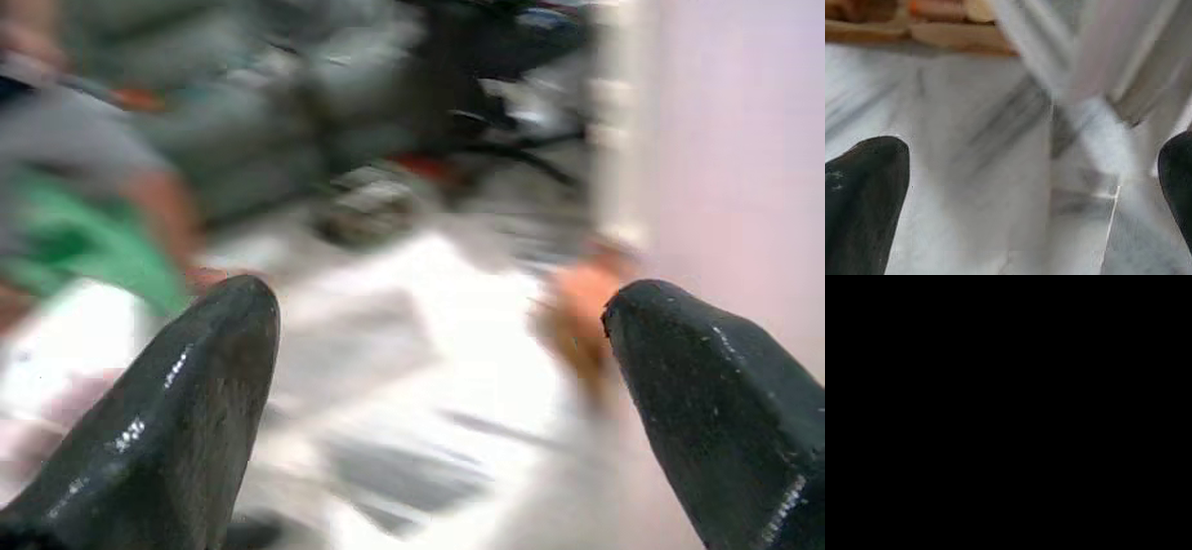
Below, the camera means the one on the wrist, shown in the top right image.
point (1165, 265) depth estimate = 0.710 metres.
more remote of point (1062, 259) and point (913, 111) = Point (913, 111).
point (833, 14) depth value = 0.875 metres.
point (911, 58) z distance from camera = 0.877 metres.
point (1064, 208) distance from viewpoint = 0.751 metres.
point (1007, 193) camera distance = 0.766 metres.
